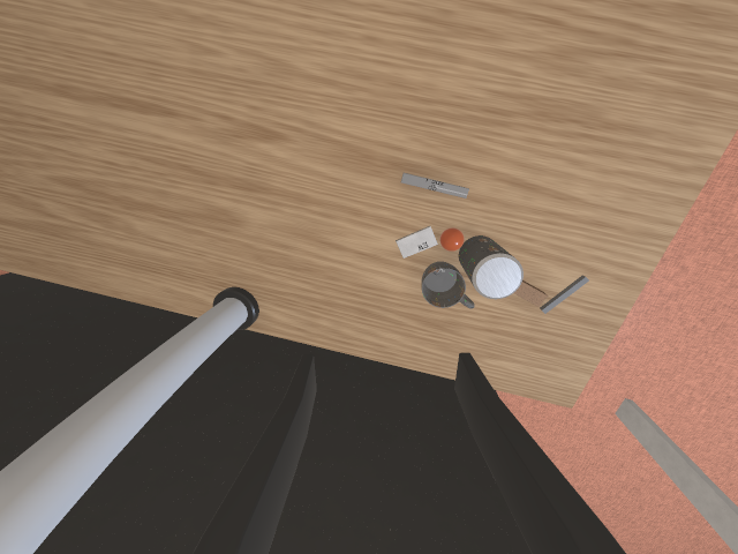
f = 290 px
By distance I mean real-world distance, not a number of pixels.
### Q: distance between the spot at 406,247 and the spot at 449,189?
12.2 centimeters.

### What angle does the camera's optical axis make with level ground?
69°.

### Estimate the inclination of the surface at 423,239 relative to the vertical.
90°.

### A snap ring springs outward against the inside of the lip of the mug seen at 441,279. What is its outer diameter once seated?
6.7 centimeters.

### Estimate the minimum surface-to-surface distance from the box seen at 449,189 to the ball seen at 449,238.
5.0 centimeters.

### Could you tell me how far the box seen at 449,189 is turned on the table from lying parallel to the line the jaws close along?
13°.

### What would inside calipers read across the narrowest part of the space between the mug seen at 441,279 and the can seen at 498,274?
0.7 centimeters.

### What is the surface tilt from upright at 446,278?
90°.

